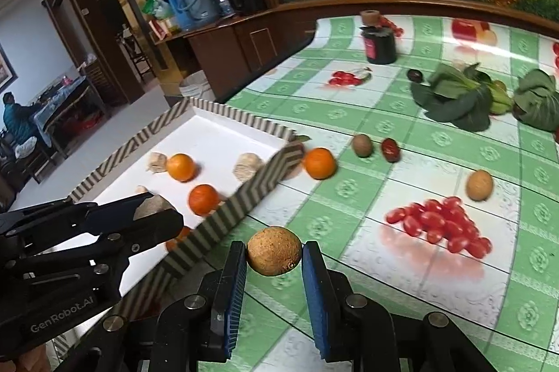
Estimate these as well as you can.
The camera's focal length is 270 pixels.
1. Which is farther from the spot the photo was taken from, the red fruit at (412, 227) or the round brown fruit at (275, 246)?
red fruit
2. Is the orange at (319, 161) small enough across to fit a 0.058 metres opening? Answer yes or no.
yes
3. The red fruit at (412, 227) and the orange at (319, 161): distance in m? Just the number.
0.106
